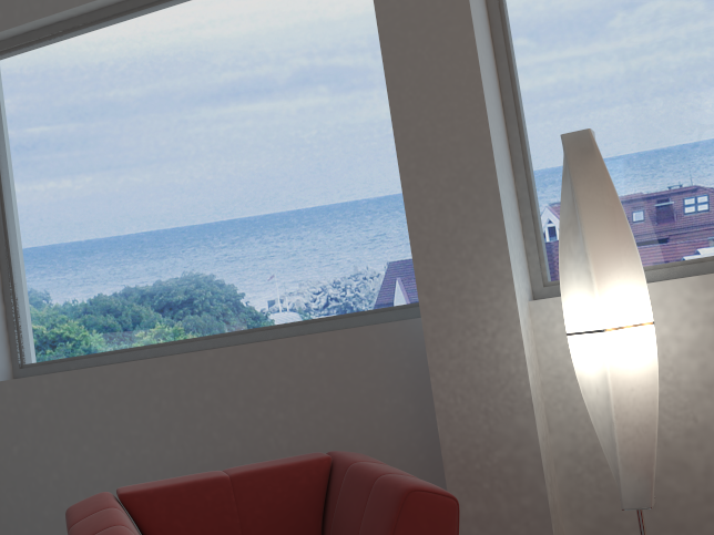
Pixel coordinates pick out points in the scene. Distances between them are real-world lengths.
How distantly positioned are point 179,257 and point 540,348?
185cm

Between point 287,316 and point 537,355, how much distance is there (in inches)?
47.7

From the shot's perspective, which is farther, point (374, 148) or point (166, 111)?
point (166, 111)

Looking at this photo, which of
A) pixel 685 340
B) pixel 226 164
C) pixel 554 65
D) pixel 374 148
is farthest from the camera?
pixel 226 164

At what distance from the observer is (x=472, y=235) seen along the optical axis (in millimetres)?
3924

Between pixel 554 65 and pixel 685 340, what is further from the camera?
pixel 554 65

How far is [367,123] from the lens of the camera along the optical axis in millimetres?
4456

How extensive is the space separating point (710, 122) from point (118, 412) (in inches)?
118

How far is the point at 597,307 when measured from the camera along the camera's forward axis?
3.45 meters

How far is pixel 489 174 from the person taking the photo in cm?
390

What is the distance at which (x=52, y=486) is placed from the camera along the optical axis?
495cm

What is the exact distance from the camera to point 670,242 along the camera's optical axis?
3953 millimetres

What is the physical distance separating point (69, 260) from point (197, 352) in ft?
3.19

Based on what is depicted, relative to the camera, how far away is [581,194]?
11.6 feet

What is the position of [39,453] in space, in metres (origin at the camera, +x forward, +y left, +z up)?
(4.98, 1.62, -0.95)

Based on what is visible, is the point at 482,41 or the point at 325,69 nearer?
the point at 482,41

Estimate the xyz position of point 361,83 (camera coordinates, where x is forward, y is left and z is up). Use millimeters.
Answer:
(4470, -22, 836)

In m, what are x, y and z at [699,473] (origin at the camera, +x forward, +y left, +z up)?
(3.78, -1.31, -0.79)

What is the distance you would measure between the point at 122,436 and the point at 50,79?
6.26ft

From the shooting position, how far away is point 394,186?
4.40m

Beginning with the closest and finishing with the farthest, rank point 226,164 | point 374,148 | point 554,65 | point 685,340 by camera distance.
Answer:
1. point 685,340
2. point 554,65
3. point 374,148
4. point 226,164

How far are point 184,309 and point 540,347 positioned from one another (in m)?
1.79

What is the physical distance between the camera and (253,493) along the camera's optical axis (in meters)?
3.50
